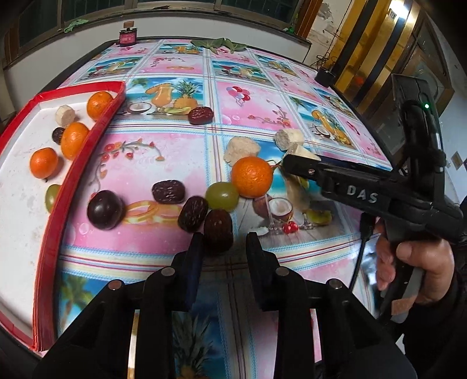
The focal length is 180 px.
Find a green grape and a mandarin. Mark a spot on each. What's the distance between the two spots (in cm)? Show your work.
Green grape: pixel (222, 194), depth ≈ 13.1 cm
Mandarin: pixel (252, 174), depth ≈ 13.6 cm
Difference across the image ≈ 2.7 cm
Depth difference = 13.6 - 13.1 = 0.5 cm
Distance = sqrt(difference across the image^2 + depth difference^2) = sqrt(2.7^2 + 0.5^2) = 2.7 cm
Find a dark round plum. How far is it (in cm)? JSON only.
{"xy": [106, 208], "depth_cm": 10.3}
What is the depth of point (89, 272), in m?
0.093
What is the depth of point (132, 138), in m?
0.165
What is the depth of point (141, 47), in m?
0.350
